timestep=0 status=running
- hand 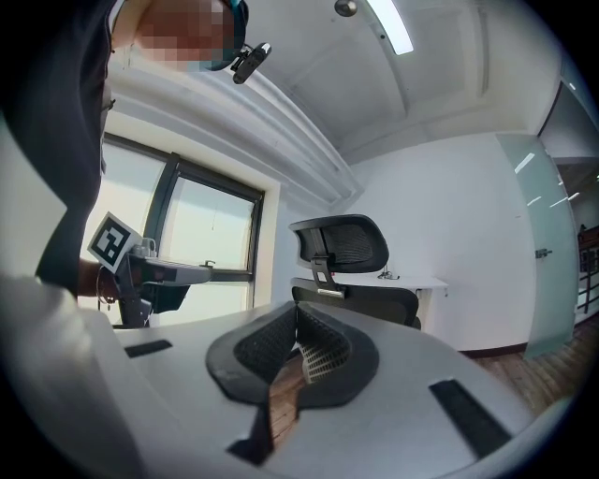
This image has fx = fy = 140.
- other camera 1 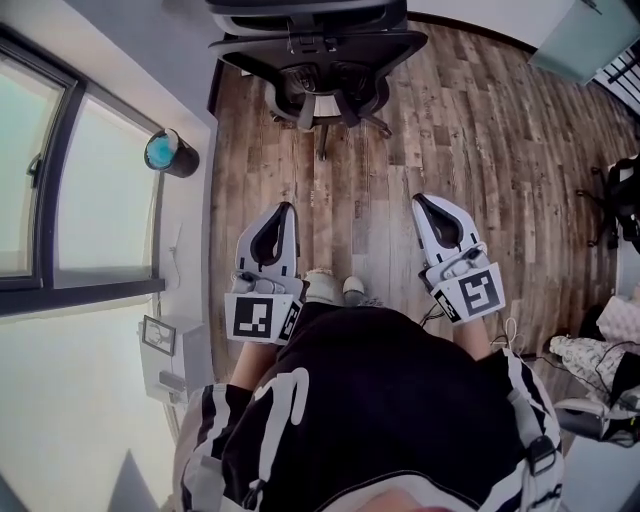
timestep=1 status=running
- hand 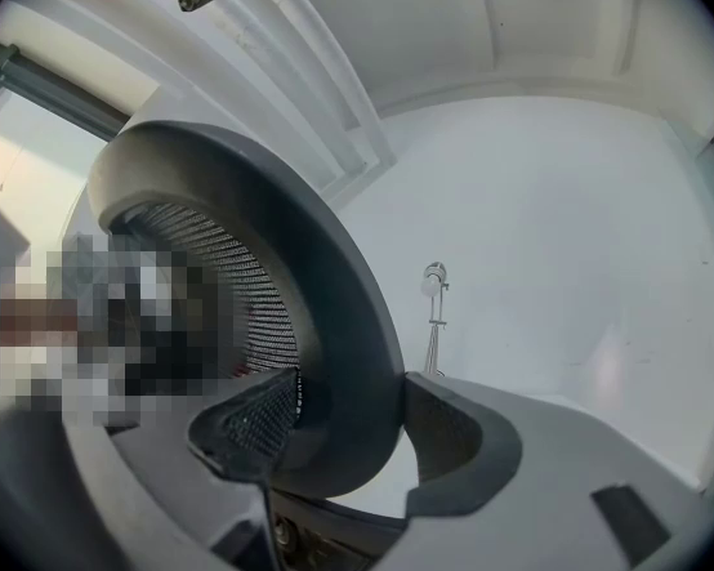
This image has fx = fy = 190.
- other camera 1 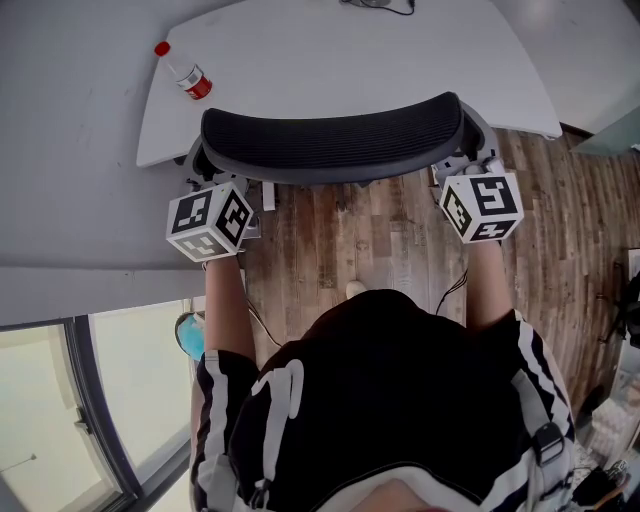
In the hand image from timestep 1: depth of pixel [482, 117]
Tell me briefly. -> Pixel [482, 117] sits 78.7 centimetres from the camera.
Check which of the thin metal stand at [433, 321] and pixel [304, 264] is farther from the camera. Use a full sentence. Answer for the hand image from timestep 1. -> Of the thin metal stand at [433, 321] and pixel [304, 264], the one sitting further away is the thin metal stand at [433, 321].
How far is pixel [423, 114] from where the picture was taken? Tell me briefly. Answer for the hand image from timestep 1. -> The depth at pixel [423, 114] is 98.8 centimetres.
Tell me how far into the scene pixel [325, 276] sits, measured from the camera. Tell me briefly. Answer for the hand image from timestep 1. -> From the lens, pixel [325, 276] is about 8.0 centimetres away.
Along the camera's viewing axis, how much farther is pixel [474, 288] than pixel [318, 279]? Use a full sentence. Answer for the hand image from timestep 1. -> Compared with pixel [318, 279], pixel [474, 288] is farther from the lens by 59.8 centimetres.
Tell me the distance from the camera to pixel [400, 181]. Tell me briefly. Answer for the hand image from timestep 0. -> Pixel [400, 181] appears at a camera distance of 145.8 centimetres.
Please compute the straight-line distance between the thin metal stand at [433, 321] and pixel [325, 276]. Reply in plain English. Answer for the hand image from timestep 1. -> Straight-line distance, the thin metal stand at [433, 321] to pixel [325, 276]: 59.2 centimetres.
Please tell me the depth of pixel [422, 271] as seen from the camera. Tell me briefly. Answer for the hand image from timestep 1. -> Pixel [422, 271] is at a depth of 79.2 centimetres.
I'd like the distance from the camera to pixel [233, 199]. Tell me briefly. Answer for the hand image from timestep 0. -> Along the camera's viewing axis, pixel [233, 199] is 128.3 centimetres out.
